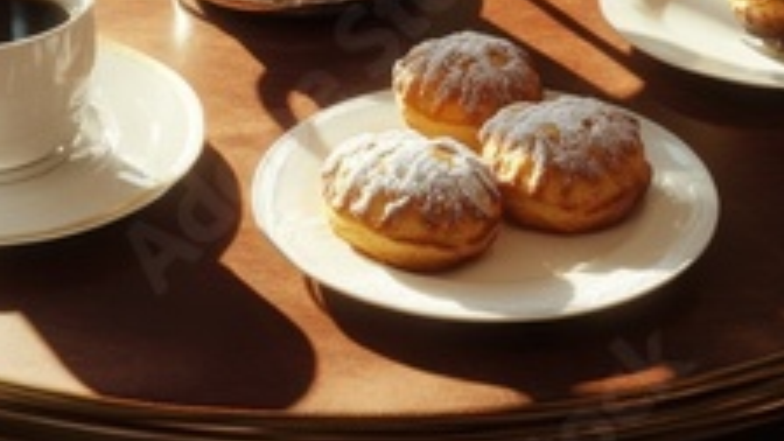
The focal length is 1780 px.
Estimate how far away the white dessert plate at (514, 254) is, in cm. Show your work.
Opposite edges: (251, 190), (714, 237)
Real size ≈ 16.6 cm
Size in pixels = √((714 − 251)² + (237 − 190)²) = 465 px
Depth = focal length × real size / size in pixels = 1780 × 16.6 / 465 = 63.5 cm
